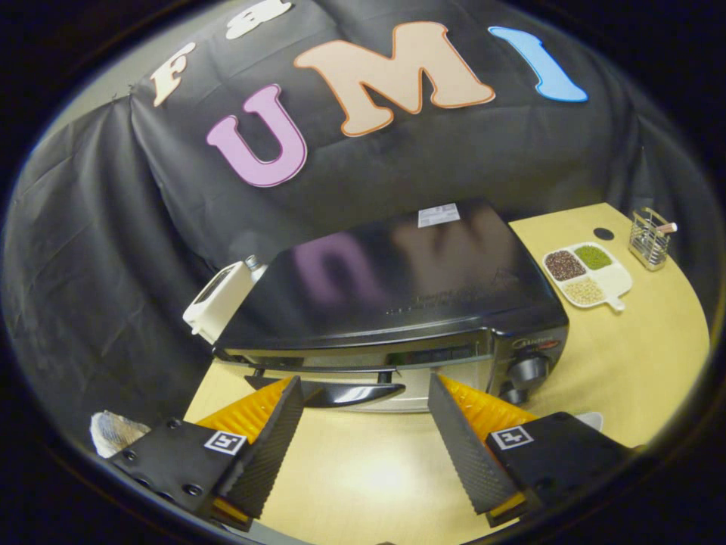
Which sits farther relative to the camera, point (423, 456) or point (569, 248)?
point (569, 248)

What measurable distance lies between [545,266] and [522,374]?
1.052 ft

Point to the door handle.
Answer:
(339, 392)

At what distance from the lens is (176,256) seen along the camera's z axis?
2.090 ft

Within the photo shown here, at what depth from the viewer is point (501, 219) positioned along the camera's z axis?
0.680 feet

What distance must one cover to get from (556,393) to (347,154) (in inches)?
24.86

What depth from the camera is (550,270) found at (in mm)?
334

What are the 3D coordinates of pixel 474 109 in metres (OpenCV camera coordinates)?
(0.228, -0.395, 0.368)

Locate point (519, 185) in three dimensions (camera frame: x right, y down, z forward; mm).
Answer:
(362, -237, 464)

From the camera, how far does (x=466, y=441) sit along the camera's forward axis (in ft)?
0.218

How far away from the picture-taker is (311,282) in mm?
242

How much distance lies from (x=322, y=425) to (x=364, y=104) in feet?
2.202

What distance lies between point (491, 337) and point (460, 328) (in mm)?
20

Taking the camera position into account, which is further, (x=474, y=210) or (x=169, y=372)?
(x=169, y=372)

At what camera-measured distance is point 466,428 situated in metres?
0.073

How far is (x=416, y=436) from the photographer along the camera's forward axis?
0.230 m

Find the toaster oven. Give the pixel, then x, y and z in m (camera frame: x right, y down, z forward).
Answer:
(400, 303), at (0.026, 0.024, 0.167)

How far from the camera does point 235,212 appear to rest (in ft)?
2.183
